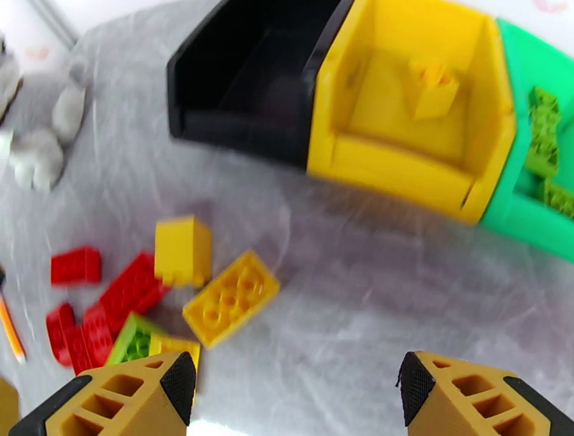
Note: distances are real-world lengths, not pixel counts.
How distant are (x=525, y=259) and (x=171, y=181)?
304 mm

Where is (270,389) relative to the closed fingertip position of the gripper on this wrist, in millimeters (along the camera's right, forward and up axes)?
(-19, 96, -68)

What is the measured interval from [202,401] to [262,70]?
0.295 meters

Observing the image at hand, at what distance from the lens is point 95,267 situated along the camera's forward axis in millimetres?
226

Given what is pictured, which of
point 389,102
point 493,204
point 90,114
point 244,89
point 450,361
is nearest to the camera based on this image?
point 450,361

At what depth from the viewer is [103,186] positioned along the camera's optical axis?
264mm

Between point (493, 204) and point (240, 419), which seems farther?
point (240, 419)

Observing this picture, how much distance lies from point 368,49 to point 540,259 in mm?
230

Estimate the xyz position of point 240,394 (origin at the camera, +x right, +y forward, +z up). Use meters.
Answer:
(-0.038, 0.187, -0.124)

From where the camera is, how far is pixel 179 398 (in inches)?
2.93

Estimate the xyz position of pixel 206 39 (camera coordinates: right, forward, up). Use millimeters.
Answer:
(-73, 208, 150)

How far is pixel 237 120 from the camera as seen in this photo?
0.201 m

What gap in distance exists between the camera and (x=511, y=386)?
5.5 centimetres

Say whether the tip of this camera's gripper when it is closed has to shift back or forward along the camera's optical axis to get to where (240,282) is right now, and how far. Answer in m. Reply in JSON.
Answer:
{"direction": "forward", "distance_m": 0.102}

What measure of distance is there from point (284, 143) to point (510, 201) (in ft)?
0.499

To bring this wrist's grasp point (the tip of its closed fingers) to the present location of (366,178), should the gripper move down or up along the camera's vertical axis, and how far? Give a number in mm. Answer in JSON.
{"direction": "up", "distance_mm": 75}

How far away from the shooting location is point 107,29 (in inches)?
15.69

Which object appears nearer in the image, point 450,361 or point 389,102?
point 450,361

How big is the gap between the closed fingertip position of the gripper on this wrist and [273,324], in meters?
0.114

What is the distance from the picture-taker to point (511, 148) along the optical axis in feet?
0.448

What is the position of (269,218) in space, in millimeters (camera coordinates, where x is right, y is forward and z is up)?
(-18, 224, 2)

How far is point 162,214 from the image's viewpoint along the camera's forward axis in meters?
0.241

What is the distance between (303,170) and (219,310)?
0.108 m

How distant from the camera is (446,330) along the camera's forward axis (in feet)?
0.586

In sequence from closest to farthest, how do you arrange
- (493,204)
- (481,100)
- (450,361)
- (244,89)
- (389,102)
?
(450,361) → (493,204) → (481,100) → (389,102) → (244,89)

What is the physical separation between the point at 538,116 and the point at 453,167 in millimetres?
112
